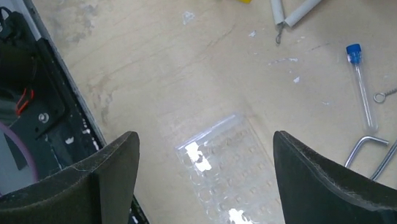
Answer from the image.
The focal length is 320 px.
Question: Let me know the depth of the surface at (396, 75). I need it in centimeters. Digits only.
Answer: 28.7

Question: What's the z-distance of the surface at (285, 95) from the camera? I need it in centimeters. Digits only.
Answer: 32.6

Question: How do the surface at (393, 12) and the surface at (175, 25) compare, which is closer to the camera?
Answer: surface at (393, 12)

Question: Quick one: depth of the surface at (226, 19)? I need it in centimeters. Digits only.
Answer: 36.0

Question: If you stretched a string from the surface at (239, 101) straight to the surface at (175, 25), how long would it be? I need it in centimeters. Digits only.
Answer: 12.6

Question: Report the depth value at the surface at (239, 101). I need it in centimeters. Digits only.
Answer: 34.5

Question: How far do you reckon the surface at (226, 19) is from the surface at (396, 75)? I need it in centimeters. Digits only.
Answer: 18.3

